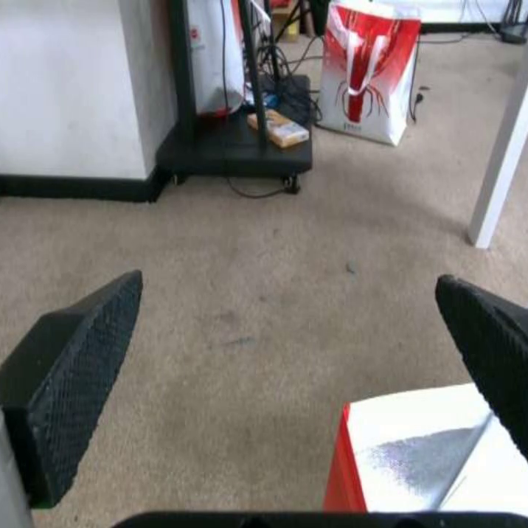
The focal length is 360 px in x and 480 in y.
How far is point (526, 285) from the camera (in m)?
0.698
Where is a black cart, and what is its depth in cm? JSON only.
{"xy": [233, 139], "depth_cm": 99.9}
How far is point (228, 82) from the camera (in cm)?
99.7
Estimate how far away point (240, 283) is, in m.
0.714
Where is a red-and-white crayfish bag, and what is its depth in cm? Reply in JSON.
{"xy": [368, 70], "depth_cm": 108.5}
